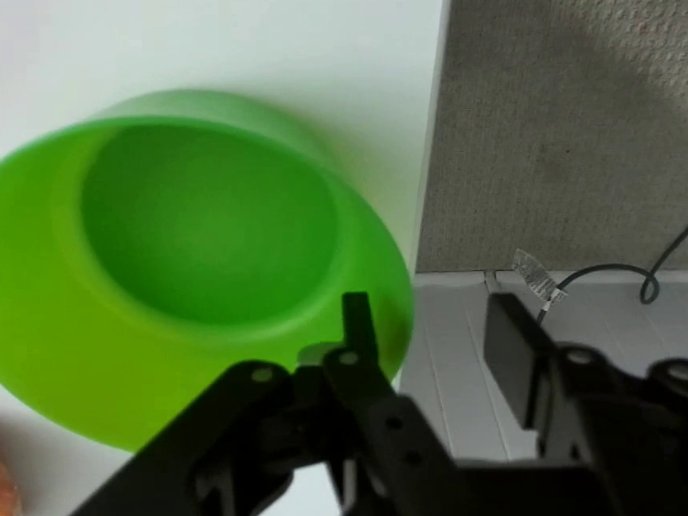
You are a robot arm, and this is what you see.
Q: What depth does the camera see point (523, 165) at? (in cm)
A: 104.5 cm.
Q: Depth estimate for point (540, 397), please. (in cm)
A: 13.6 cm.
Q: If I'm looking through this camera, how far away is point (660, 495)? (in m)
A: 0.079 m.
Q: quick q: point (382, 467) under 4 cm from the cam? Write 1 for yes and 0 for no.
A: 0
